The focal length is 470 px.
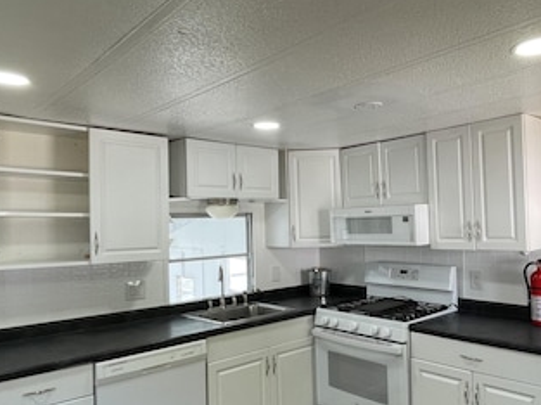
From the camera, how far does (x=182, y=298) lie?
3.64 metres

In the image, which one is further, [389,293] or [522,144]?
[389,293]

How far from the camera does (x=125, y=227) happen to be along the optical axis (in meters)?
3.08

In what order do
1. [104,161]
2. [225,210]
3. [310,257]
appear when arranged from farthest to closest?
1. [310,257]
2. [225,210]
3. [104,161]

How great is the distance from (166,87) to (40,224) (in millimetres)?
1440

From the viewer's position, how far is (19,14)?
1493mm

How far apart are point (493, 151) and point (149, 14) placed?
7.28 feet

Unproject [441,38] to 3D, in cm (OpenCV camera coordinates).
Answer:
(60, -56, 159)

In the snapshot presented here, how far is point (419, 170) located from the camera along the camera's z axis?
10.8 feet

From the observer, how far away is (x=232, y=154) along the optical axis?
3624 mm

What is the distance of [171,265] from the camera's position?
362 centimetres

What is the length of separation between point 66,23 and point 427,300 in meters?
2.92

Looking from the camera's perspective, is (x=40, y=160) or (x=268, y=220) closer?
(x=40, y=160)

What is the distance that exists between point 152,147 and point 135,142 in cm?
12

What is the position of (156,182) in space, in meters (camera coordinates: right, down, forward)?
(-0.72, -0.12, 3.24)

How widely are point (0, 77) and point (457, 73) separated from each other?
6.20ft

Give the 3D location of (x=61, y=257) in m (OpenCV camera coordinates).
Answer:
(-1.28, 0.35, 3.12)

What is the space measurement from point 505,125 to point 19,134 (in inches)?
115

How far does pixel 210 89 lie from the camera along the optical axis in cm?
222

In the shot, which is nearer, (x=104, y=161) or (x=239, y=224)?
(x=104, y=161)

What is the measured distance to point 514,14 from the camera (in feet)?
4.56

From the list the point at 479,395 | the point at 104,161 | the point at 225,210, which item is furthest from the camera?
the point at 225,210

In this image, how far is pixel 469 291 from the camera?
326cm
